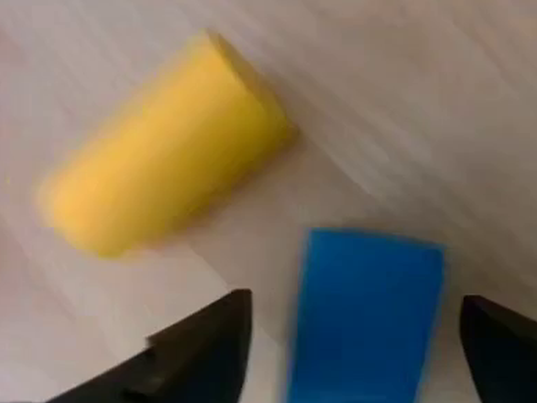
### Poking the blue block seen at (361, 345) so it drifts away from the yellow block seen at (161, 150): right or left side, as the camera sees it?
Left.

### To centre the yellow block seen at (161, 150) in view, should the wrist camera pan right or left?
Left.

